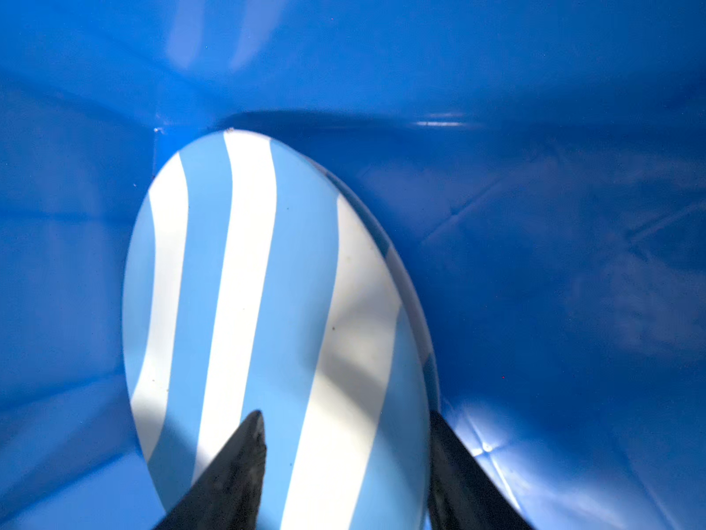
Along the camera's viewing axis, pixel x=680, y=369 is 8.5 centimetres out.
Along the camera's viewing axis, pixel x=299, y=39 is 7.5 centimetres out.
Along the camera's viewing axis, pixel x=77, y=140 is 15.3 centimetres out.
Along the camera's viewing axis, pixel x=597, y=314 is 9.2 centimetres out.
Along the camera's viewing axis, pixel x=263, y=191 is 12.4 centimetres out.
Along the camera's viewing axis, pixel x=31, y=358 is 15.5 centimetres out.
